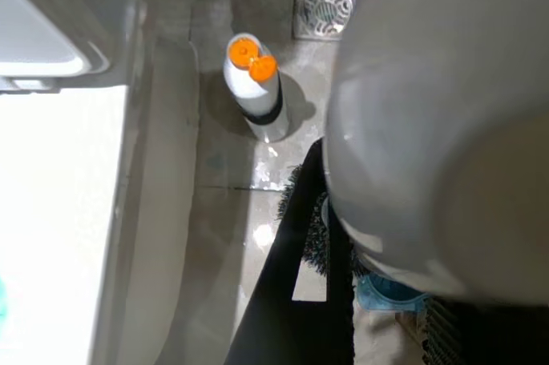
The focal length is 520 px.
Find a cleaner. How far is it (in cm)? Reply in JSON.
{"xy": [251, 74], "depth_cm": 52.7}
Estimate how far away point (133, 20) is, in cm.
36.9
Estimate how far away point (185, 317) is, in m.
0.752
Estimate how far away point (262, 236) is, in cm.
77.2
